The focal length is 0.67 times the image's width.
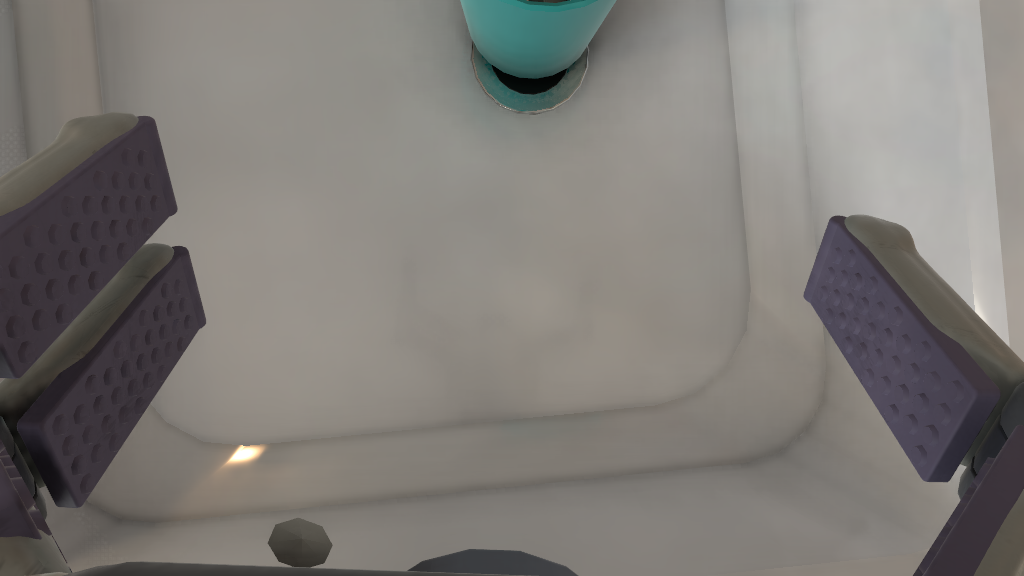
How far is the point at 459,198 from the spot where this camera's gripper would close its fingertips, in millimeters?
195

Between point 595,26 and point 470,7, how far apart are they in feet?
0.162

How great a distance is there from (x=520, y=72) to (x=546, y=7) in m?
0.087

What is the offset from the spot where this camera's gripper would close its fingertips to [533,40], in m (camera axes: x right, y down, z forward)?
(0.010, -0.084, 0.129)

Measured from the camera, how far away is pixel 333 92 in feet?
1.053

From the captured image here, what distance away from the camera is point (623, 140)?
32.6 cm

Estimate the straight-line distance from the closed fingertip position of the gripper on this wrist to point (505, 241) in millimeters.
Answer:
191

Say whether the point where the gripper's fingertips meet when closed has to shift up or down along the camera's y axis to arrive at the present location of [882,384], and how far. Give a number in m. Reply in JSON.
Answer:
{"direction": "down", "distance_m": 0.024}

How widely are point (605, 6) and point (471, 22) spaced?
64mm

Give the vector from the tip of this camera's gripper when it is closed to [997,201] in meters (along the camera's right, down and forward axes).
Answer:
(0.152, -0.018, 0.082)

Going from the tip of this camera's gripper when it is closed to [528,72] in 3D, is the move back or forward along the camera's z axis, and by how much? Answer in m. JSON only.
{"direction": "forward", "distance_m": 0.180}

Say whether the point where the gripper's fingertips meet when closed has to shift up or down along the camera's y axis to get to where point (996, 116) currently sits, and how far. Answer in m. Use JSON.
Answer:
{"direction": "up", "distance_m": 0.044}

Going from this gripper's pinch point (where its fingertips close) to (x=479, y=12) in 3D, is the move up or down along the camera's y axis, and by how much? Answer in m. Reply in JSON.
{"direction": "up", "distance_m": 0.092}

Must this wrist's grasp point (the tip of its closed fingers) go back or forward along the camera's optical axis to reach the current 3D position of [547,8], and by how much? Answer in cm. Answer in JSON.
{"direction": "forward", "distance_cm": 9.4}

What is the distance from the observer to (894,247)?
11.7 cm

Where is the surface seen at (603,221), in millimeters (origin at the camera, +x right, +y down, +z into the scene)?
(43, -31, 325)

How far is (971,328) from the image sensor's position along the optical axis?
0.325 ft

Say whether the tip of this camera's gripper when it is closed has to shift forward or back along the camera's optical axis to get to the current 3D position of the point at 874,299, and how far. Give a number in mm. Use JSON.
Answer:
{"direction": "back", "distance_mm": 19}

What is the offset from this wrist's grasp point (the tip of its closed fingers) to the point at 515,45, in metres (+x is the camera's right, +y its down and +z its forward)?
(0.003, -0.086, 0.140)

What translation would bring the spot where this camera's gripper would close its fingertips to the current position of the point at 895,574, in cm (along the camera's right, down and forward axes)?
(12.2, 9.9, 8.4)
